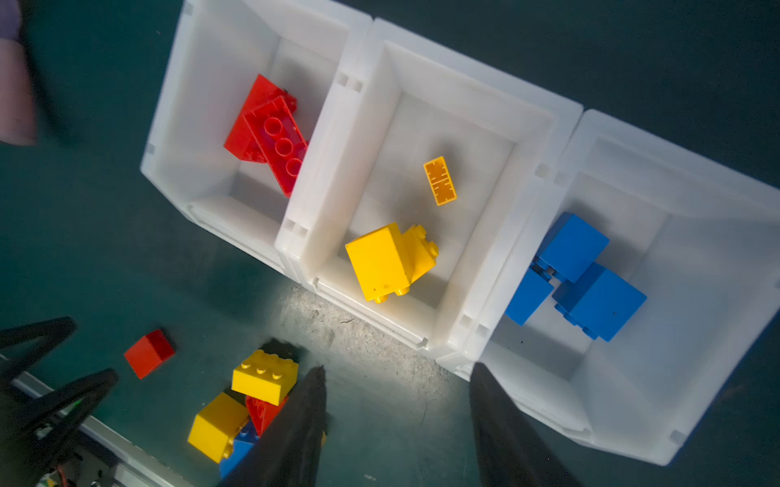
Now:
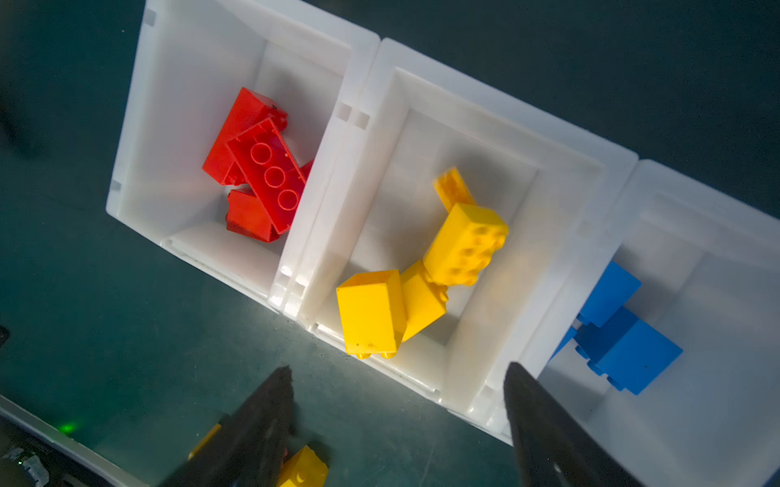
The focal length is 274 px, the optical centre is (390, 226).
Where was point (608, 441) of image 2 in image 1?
[587, 393]
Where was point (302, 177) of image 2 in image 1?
[307, 145]
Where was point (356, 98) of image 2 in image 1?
[353, 67]
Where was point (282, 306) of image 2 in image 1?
[287, 250]
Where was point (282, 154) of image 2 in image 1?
[291, 128]
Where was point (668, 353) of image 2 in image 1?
[633, 299]
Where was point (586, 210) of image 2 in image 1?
[543, 154]
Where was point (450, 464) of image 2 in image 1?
[442, 428]
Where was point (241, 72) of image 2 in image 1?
[258, 63]
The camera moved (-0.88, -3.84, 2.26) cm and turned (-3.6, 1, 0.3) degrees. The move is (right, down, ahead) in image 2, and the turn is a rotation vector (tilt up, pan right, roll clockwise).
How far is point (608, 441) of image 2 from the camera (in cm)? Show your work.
Same point in image 1: (587, 393)
Lens distortion: small, but non-square pixels can throw off triangulation
Depth by eye ≈ 19.3 cm
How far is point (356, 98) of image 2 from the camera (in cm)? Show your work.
Same point in image 1: (353, 67)
Lens distortion: small, but non-square pixels can throw off triangulation
Depth by eye ≈ 12.9 cm
